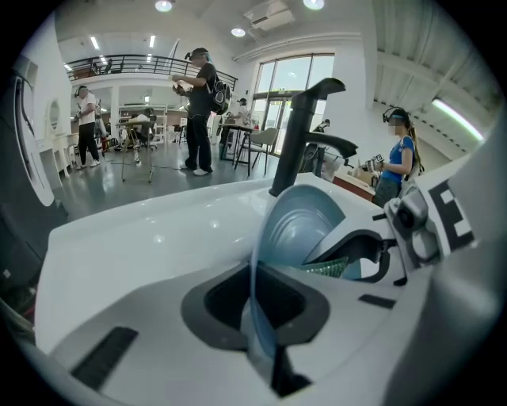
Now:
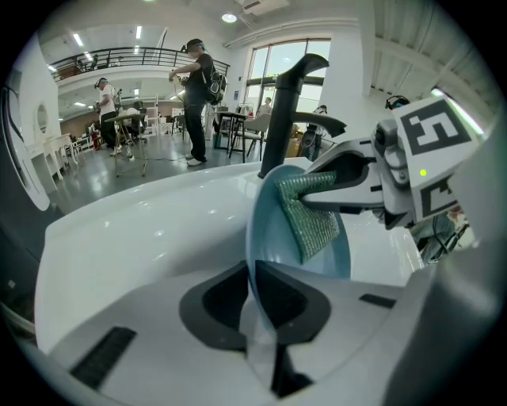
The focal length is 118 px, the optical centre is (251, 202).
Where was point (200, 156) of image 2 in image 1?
[205, 166]
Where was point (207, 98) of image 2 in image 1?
[212, 108]
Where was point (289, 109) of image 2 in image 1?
[303, 129]
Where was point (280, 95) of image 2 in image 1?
[294, 115]
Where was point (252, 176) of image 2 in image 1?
[262, 193]
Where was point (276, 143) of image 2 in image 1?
[289, 162]
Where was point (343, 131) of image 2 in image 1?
[355, 152]
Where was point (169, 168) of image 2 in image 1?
[174, 177]
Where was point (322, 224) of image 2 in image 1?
moved
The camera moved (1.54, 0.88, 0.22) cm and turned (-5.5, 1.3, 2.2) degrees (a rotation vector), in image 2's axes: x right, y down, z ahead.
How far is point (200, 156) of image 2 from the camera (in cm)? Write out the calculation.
Same point in image 1: (205, 166)
Lens distortion: small
Corrected for the turn = (205, 166) rotated by (5.5, -1.3, -2.2) degrees = (199, 155)
Shift in x = 199 - 200 = -1 px, too small to triangulate
Depth by eye ≈ 143.4 cm
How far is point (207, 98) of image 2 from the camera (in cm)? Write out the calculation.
Same point in image 1: (212, 108)
Lens distortion: too large to triangulate
Depth by eye ≈ 106.1 cm
